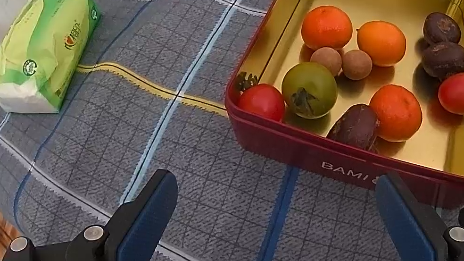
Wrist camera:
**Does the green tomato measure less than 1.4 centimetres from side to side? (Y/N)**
N

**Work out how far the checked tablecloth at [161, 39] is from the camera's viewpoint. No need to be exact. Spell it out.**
twenty-four centimetres

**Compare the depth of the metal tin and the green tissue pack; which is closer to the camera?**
the metal tin

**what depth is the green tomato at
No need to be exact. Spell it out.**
eighteen centimetres

